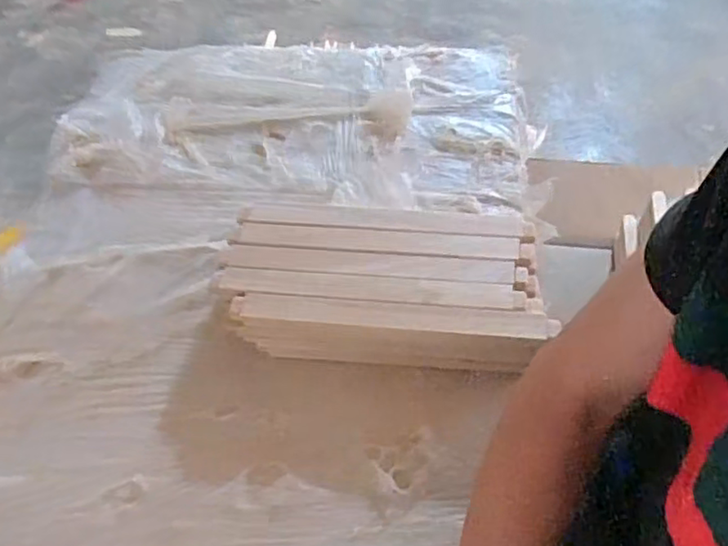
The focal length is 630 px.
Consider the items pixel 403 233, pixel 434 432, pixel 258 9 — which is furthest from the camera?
pixel 258 9

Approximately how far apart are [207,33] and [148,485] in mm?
2182

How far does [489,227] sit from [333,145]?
29.3 cm

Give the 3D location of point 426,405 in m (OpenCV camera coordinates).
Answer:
(0.065, 0.137, 0.650)

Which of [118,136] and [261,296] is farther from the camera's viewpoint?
[118,136]

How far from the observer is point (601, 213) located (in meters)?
1.588

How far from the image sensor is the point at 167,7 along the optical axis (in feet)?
8.563

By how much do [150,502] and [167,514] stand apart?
2.4cm

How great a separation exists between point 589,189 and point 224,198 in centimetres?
107.3

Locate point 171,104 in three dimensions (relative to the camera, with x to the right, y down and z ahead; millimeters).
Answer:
(-286, -251, 964)

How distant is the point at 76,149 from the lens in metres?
0.920

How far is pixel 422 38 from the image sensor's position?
2323mm

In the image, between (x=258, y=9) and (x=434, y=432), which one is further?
(x=258, y=9)

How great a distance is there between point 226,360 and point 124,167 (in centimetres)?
35.0

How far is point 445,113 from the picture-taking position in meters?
0.904

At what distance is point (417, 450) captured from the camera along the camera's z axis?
0.622 m

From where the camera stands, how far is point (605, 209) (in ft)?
5.197

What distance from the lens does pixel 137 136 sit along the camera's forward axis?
951 millimetres

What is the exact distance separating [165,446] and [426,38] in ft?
6.647

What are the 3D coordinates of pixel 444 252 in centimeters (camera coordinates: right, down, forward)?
(8.6, -2.1, 67.4)

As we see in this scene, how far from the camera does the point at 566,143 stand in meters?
1.980

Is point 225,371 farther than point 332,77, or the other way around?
point 332,77

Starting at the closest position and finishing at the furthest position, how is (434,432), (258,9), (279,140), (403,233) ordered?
1. (434,432)
2. (403,233)
3. (279,140)
4. (258,9)
